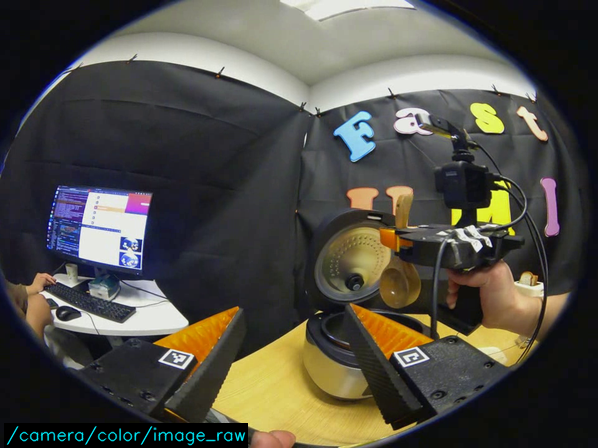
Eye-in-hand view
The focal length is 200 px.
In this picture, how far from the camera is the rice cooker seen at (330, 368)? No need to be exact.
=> Maybe 23 cm.
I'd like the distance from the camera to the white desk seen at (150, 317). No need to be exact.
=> The depth is 36 cm.
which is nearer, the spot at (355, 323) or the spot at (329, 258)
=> Closer: the spot at (355, 323)
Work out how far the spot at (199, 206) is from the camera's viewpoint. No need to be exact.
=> It's about 78 cm away.
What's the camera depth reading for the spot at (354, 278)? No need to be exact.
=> Its depth is about 39 cm.
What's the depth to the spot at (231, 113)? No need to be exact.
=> 80 cm or so.
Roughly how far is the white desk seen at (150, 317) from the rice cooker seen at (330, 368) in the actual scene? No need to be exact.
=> The distance is about 47 cm.
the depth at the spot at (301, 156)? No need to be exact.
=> It's 114 cm away.
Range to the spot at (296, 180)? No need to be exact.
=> Roughly 111 cm.
